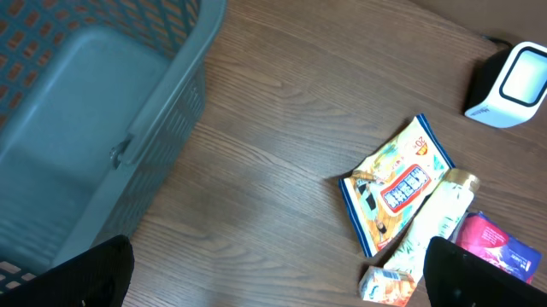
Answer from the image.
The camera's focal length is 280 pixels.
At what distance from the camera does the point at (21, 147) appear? 40.4 centimeters, roughly.
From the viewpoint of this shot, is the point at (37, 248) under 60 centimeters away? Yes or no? Yes.
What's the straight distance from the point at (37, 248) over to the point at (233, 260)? That's roughly 28.3 centimeters.
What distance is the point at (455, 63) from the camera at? About 52.0 centimeters from the camera.
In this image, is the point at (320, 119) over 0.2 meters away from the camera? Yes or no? Yes.
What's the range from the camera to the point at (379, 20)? Estimated at 51.2 centimeters.
